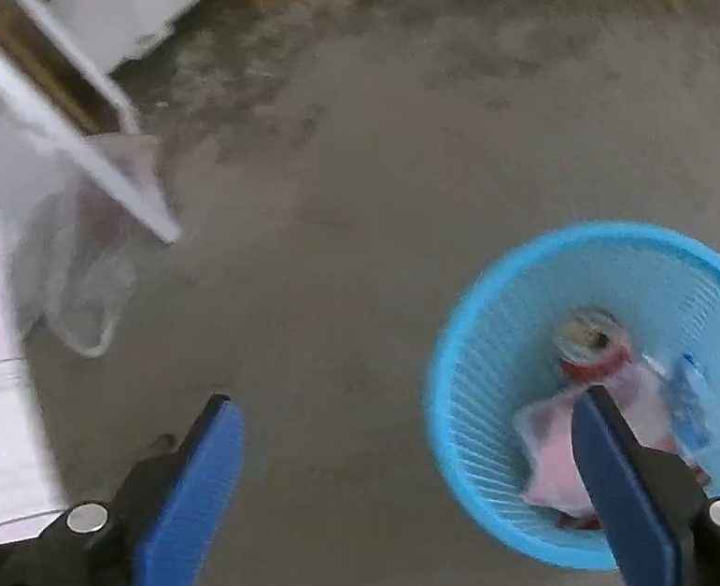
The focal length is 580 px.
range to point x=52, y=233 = 44.7 in
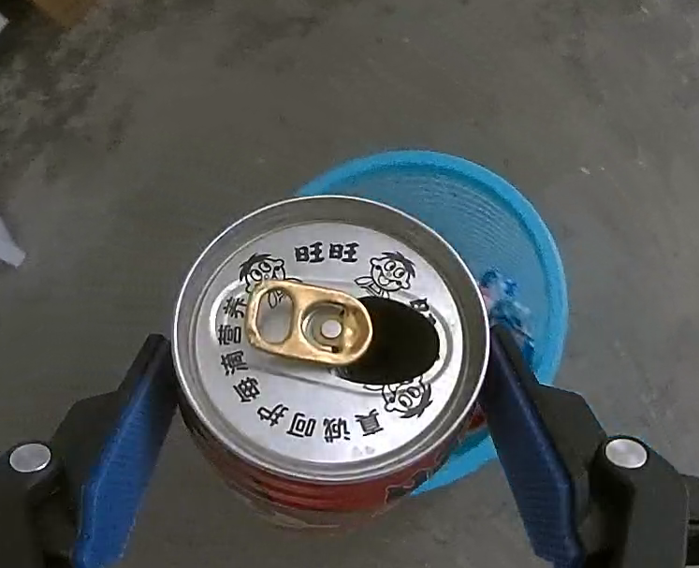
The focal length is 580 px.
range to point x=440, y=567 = 20.2 in
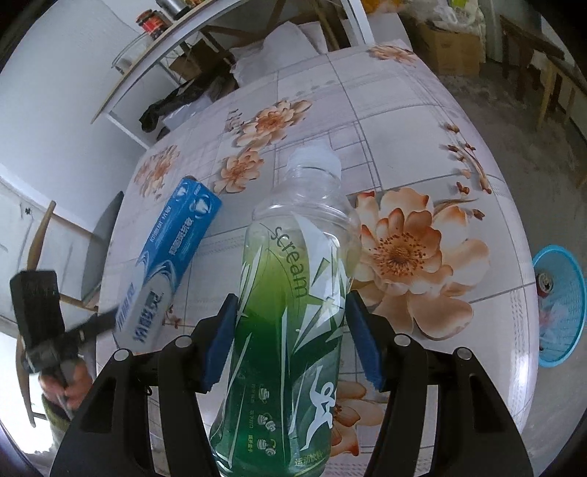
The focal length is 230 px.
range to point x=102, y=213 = 43.8 in
